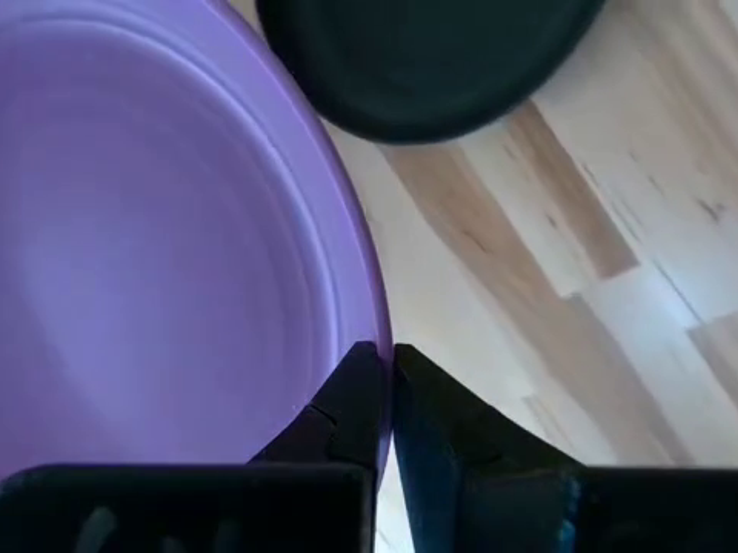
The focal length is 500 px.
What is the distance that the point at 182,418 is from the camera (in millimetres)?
147

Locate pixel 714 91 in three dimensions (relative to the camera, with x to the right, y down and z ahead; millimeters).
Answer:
(149, -80, 222)

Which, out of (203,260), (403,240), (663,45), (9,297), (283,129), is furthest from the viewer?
(403,240)

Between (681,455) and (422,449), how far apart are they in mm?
272

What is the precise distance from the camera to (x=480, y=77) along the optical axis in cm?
25.4

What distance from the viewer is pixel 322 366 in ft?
0.409

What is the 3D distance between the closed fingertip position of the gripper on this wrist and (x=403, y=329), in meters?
0.240

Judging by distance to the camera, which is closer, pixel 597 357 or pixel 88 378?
pixel 88 378

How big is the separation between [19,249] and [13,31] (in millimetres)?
64

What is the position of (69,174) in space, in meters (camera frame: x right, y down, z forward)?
(-0.086, -0.030, 0.139)

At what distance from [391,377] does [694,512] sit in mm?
58

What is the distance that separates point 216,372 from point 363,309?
0.192 feet

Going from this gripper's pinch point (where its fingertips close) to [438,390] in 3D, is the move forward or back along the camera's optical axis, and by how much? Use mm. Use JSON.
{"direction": "back", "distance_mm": 28}

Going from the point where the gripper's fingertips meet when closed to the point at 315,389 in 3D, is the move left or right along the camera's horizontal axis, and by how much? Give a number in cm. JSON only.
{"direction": "left", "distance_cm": 1.8}

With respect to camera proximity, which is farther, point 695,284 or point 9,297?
point 695,284

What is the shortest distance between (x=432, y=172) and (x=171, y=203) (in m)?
0.193

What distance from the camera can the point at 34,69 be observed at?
129 millimetres

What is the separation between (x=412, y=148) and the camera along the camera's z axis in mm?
299

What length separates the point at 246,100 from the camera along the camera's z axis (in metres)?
0.111

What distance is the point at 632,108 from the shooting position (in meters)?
0.239

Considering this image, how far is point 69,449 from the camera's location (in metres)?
0.159

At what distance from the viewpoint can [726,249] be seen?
0.785 ft

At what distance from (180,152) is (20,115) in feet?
0.171

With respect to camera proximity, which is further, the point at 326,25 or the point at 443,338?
the point at 443,338

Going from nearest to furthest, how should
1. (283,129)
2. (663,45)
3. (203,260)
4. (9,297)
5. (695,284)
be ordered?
(283,129)
(203,260)
(9,297)
(663,45)
(695,284)

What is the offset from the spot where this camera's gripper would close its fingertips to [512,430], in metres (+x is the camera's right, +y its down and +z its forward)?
(0.015, 0.001, -0.041)

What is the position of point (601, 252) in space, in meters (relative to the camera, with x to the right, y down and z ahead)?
(0.122, -0.012, 0.267)
